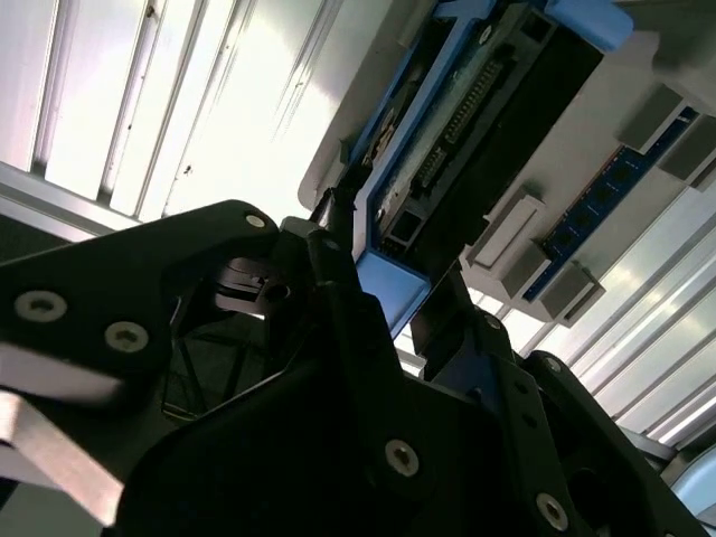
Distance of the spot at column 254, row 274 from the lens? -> In camera coordinates, the spot at column 254, row 274 has a depth of 104 mm.
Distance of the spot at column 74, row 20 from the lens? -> In camera coordinates, the spot at column 74, row 20 has a depth of 230 mm.
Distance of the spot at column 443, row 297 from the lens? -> In camera coordinates, the spot at column 443, row 297 has a depth of 136 mm.
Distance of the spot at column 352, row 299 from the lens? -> In camera coordinates, the spot at column 352, row 299 has a depth of 92 mm.
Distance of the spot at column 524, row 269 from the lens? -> In camera coordinates, the spot at column 524, row 269 has a depth of 286 mm.
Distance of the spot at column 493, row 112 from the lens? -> In camera coordinates, the spot at column 493, row 112 has a depth of 105 mm.
